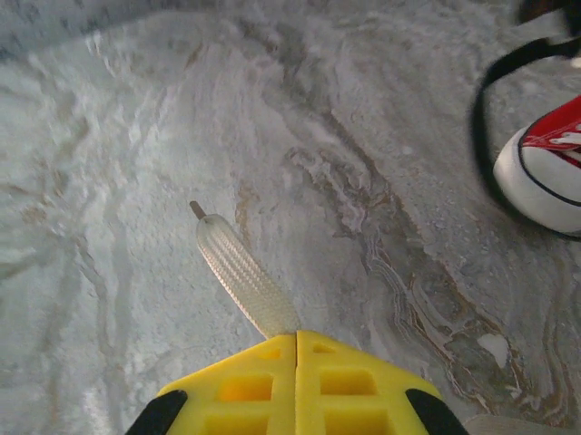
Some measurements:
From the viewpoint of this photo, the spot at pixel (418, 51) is 41.0 centimetres away.
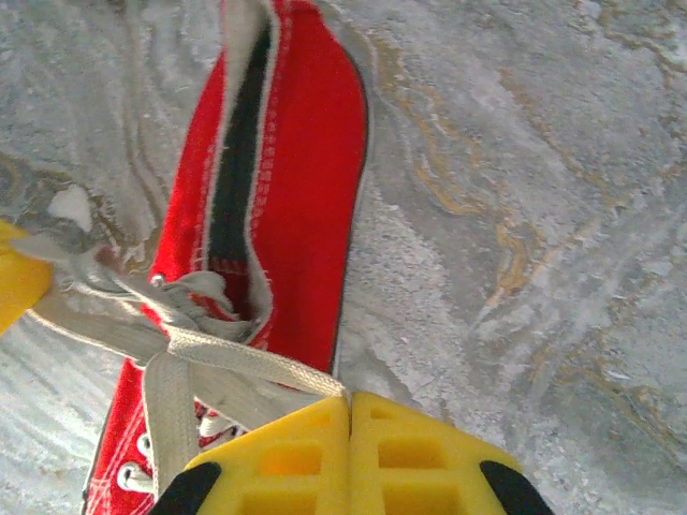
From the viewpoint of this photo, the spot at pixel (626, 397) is 18.3 centimetres away.
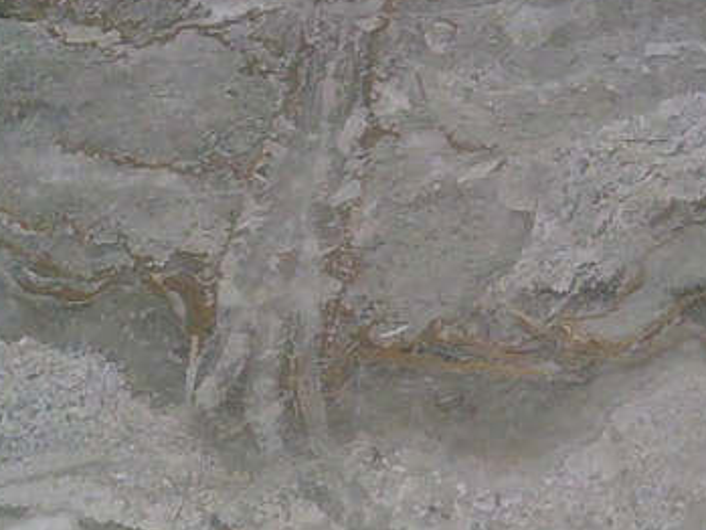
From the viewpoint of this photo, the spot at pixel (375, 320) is 24.2 centimetres away.
